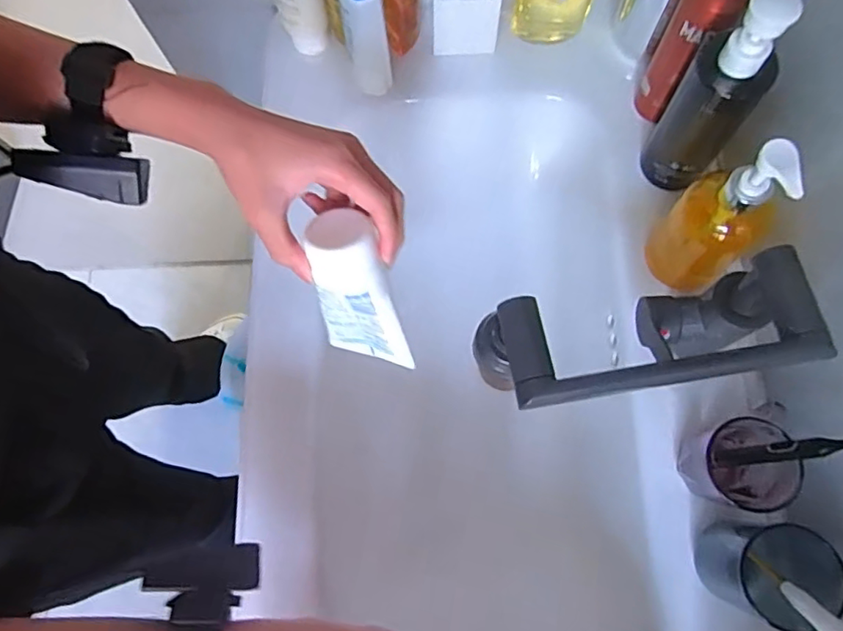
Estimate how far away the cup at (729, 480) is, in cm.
46.8
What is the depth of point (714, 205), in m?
0.435
